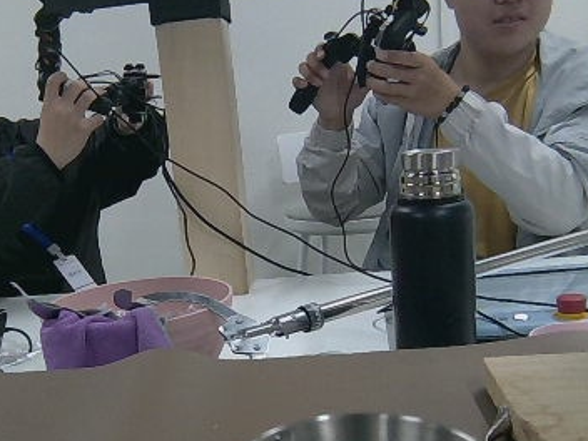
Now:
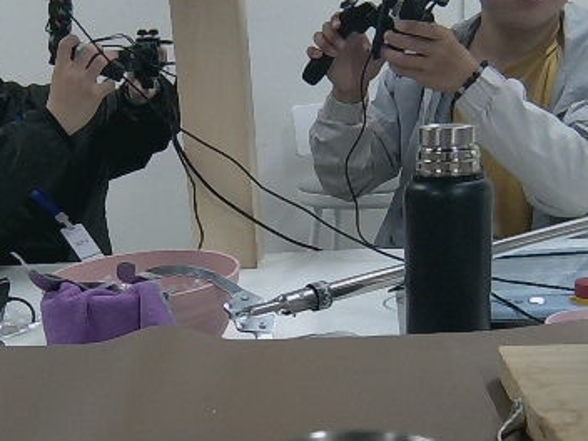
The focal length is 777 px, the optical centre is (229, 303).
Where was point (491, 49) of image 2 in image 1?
[472, 75]
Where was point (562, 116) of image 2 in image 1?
[542, 137]
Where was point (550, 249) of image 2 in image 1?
[533, 268]
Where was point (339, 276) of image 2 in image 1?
[329, 298]
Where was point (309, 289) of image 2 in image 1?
[301, 311]
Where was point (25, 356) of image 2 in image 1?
[30, 381]
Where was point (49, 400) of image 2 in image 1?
[55, 421]
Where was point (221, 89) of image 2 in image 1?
[209, 120]
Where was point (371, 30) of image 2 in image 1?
[354, 60]
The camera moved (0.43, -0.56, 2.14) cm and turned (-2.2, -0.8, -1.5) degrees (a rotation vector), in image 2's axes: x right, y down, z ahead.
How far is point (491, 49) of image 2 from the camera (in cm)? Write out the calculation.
Same point in image 1: (472, 75)
Lens distortion: small
Corrected for the turn = (472, 75) rotated by (2.2, 0.8, 1.5) degrees = (493, 48)
Shift in x = 493 - 491 = 2 px, too small to triangulate
Depth: about 121.5 cm
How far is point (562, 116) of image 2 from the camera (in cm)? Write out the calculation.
Same point in image 1: (542, 137)
Lens distortion: small
Corrected for the turn = (542, 137) rotated by (2.2, 0.8, 1.5) degrees = (562, 113)
Shift in y = 113 - 116 = -3 px, too small to triangulate
Depth: about 115.1 cm
